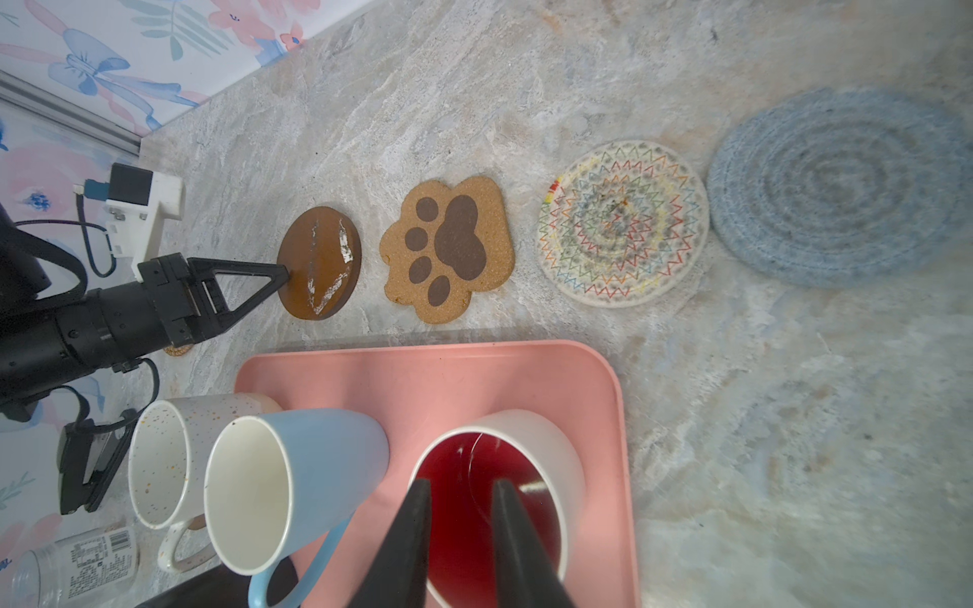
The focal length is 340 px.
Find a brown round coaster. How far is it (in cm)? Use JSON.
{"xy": [319, 254], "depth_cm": 34.9}
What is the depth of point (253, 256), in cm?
41.2
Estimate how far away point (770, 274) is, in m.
0.193
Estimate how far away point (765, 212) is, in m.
0.196
